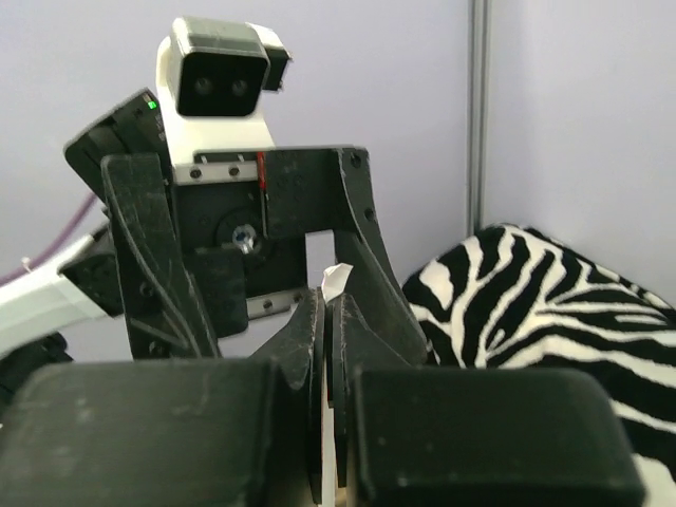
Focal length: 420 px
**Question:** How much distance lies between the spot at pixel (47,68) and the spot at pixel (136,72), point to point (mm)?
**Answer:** 109 mm

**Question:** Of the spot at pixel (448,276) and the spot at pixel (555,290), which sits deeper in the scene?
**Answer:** the spot at pixel (448,276)

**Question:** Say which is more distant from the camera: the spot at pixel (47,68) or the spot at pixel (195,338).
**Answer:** the spot at pixel (47,68)

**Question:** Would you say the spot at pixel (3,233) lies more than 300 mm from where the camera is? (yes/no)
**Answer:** yes

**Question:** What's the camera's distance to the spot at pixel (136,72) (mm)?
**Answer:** 588 mm

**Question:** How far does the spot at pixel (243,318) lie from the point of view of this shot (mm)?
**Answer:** 229 mm

